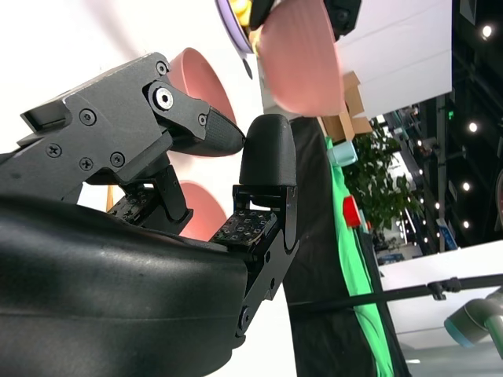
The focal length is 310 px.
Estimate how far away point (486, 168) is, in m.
4.241
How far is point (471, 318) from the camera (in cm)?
108.8
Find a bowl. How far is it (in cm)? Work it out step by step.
Location: (295, 43)
Opposite edges: (263, 67), (336, 52)
Span in pixels = sqrt((336 - 263)**2 + (67 - 52)**2) = 75 px
Real span ~ 7.1 cm
Depth = focal length * real span / span in pixels = 310 * 7.1 / 75 = 29.3 cm
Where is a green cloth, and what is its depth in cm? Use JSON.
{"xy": [355, 272], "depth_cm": 83.6}
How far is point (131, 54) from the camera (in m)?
0.335
